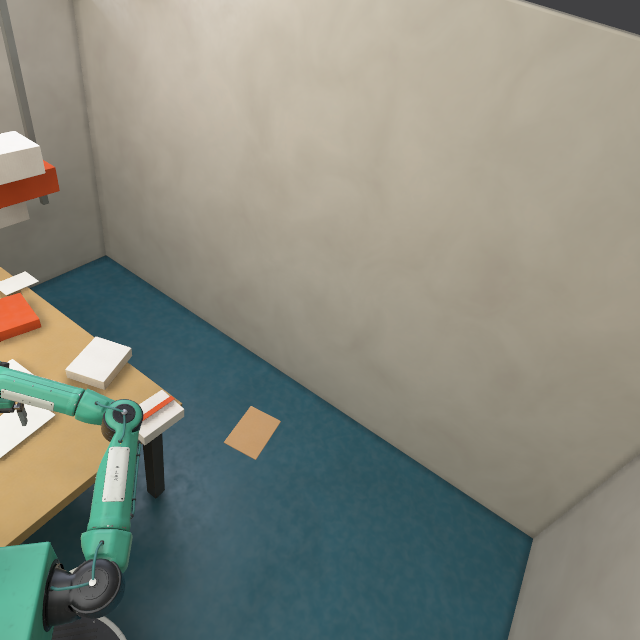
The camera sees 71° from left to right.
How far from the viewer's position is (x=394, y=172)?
189.4 centimetres

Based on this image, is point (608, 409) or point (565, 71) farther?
point (608, 409)

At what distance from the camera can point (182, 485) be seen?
90.74 inches

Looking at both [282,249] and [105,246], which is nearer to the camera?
[282,249]

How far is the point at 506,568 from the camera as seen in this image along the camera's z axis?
2.335m

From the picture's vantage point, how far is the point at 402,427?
8.593ft

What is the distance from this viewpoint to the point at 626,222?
5.023ft

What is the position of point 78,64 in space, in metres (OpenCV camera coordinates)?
(-1.394, -1.475, 2.600)

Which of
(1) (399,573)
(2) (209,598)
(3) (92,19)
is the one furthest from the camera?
(3) (92,19)

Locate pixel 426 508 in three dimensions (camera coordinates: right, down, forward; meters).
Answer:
(0.589, 1.042, 2.490)

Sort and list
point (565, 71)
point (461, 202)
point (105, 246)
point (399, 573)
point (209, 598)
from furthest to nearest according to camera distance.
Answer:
point (105, 246), point (399, 573), point (209, 598), point (461, 202), point (565, 71)

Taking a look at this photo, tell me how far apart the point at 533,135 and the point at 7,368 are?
1.776 meters

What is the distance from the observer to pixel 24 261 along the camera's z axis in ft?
9.654

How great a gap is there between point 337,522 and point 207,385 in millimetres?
1117

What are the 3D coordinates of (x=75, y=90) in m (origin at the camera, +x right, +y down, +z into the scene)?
(-1.444, -1.355, 2.661)

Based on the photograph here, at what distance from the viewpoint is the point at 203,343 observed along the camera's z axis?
304.2cm

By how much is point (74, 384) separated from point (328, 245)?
1.287 metres

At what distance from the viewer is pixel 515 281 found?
183.8cm

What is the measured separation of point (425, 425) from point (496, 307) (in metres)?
0.876

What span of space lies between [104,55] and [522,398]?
282.2 centimetres

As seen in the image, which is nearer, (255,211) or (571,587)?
(571,587)

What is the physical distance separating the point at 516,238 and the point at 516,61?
610 mm

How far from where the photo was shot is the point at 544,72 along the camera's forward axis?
4.772ft
